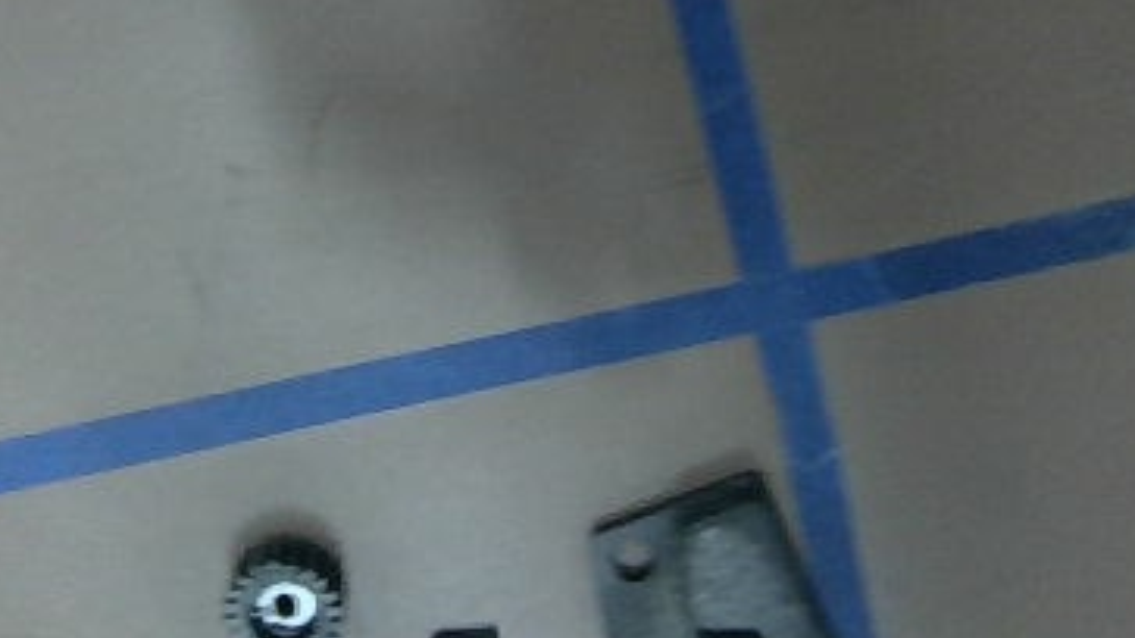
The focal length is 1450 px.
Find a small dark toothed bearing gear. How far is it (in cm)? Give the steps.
Pixel: (282, 598)
Edge pixels: (236, 578), (343, 614)
Size in the image = sqrt((343 - 236)^2 + (614 - 578)^2) = 113 px
Physical size ≈ 2.1 cm
Distance from the camera = focal length * physical size / size in the image = 1450 * 2.1 / 113 = 26.9 cm
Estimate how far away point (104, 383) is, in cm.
26.4
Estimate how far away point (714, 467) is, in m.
0.269
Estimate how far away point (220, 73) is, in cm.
25.2
